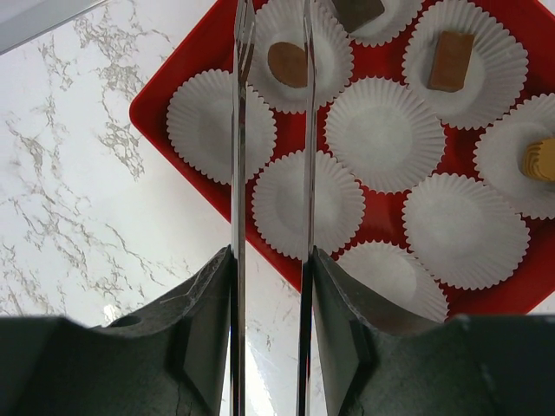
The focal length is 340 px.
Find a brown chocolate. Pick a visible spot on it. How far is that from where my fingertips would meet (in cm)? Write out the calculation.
Where the fingertips would meet: at (271, 256), depth: about 14.9 cm
Brown chocolate: at (453, 51), depth: about 21.1 cm
Ahead = object depth - fingertip depth = 21.1 - 14.9 = 6.2 cm
Right of the fingertips: about 11.4 cm
Down from the fingertips: about -12.0 cm
Straight-line distance = sqrt(ahead^2 + right^2 + down^2) = sqrt(6.2^2 + 11.4^2 + (-12.0)^2) = 17.7 cm
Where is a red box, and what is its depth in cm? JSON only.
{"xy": [206, 49], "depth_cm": 22.0}
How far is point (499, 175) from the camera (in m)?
0.215
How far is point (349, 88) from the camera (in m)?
0.219
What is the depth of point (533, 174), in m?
0.213
